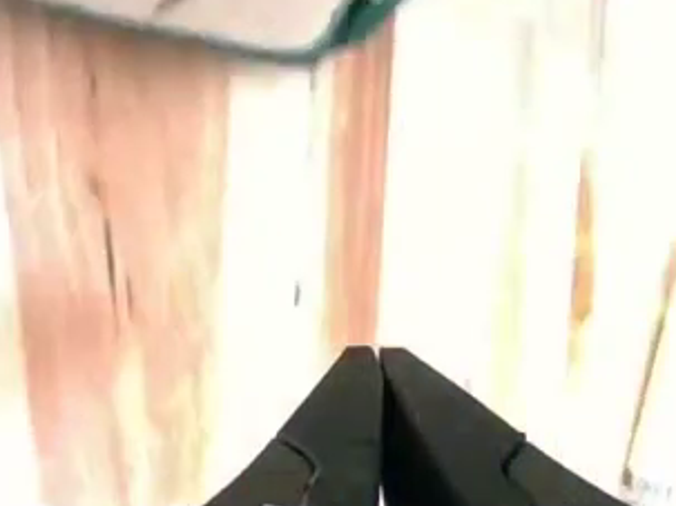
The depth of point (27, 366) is 11 centimetres.
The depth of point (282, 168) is 14 centimetres.
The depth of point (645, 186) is 26 centimetres.
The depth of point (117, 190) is 12 centimetres.
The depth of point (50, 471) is 11 centimetres.
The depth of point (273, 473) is 7 centimetres.
